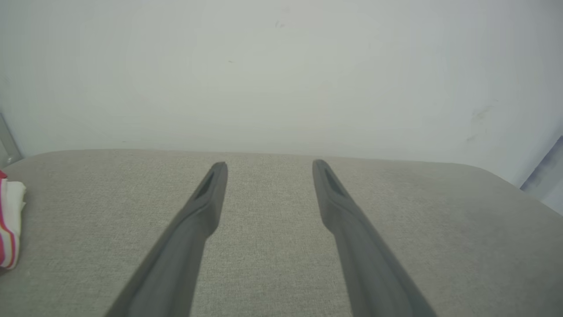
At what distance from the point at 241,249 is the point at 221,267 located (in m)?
0.029

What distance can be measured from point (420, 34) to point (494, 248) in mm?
517

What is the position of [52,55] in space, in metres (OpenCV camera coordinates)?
(-0.500, -0.214, 0.446)

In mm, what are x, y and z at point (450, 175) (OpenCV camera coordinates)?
(392, 54, 485)

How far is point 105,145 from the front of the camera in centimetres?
56.3

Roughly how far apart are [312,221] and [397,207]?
15.6 centimetres

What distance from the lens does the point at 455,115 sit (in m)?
0.694

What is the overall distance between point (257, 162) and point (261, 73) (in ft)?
0.801

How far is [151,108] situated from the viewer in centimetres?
53.6

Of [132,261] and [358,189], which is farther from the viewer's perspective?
[358,189]

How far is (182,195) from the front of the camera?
309 mm

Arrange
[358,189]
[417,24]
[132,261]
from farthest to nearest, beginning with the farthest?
[417,24] → [358,189] → [132,261]

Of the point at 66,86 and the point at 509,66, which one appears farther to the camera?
the point at 509,66

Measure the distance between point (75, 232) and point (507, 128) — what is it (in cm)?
123.0

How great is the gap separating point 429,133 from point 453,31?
12.03 inches

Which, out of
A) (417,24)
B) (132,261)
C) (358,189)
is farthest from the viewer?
(417,24)

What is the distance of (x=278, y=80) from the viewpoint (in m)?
0.550

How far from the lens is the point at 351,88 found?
59.0 cm

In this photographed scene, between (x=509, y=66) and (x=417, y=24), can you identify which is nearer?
(x=417, y=24)

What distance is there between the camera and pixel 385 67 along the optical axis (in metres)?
0.577

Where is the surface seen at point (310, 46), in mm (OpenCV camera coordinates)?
(75, -257, 524)

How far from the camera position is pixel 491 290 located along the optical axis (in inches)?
9.39

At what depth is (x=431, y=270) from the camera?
25.2cm
